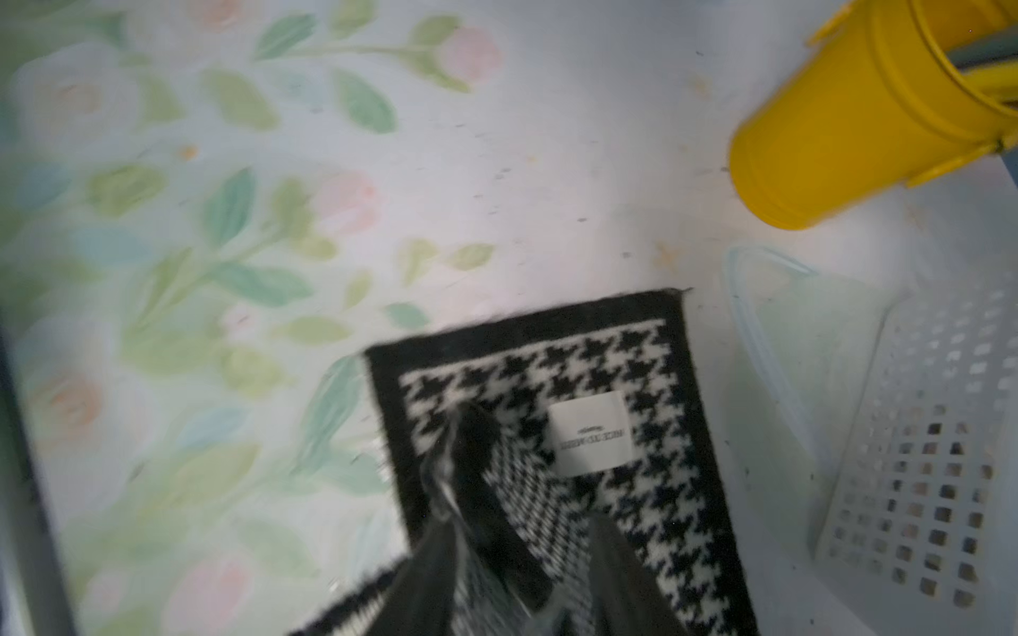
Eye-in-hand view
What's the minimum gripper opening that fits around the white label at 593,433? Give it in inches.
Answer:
Roughly 2.0 in.
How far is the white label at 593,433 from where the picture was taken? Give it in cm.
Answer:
The camera is 21.9 cm from the white label at 593,433.
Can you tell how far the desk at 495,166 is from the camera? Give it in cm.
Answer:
Close to 24.8 cm.
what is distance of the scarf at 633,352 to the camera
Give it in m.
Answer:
About 0.235 m from the camera.
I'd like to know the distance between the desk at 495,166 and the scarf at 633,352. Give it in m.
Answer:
~0.151 m
